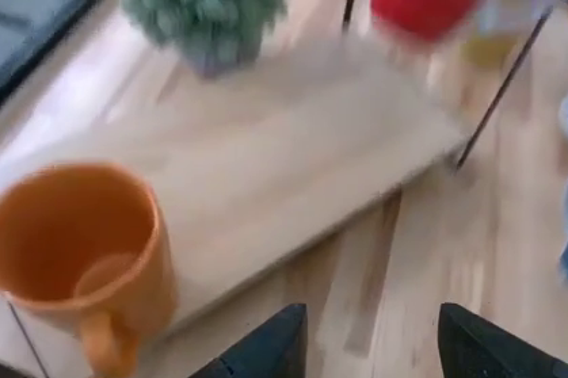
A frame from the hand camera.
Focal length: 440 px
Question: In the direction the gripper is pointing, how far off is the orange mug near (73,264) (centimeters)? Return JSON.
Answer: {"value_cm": 16.7}

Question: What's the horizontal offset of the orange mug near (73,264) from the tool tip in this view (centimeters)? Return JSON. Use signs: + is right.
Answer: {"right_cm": -18.4}

